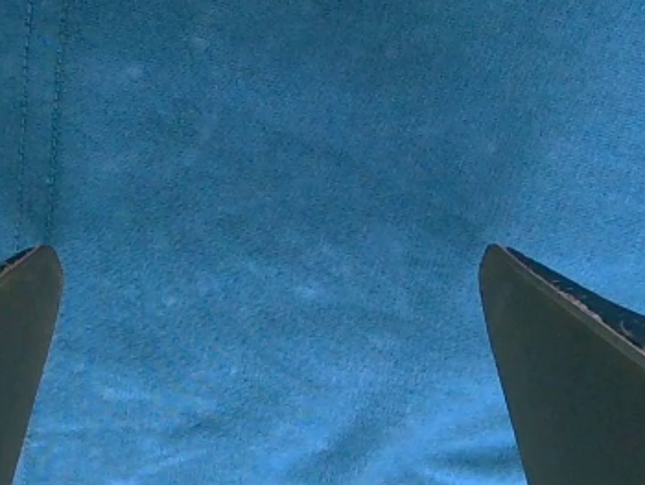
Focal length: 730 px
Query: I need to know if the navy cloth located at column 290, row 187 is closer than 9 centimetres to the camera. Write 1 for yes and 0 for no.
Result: 0
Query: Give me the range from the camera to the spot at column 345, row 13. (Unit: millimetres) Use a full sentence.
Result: The depth of the spot at column 345, row 13 is 138 millimetres.
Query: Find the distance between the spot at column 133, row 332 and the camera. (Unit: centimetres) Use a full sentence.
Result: The camera sees the spot at column 133, row 332 at a depth of 16.8 centimetres.
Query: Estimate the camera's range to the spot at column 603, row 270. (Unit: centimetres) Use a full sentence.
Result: The spot at column 603, row 270 is at a depth of 17.0 centimetres.
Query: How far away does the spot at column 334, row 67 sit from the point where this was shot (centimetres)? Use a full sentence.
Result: From the viewpoint of this photo, the spot at column 334, row 67 is 14.3 centimetres away.
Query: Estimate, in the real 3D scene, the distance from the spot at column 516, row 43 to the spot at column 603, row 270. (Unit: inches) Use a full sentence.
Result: Going straight from the spot at column 516, row 43 to the spot at column 603, row 270 covers 2.3 inches.
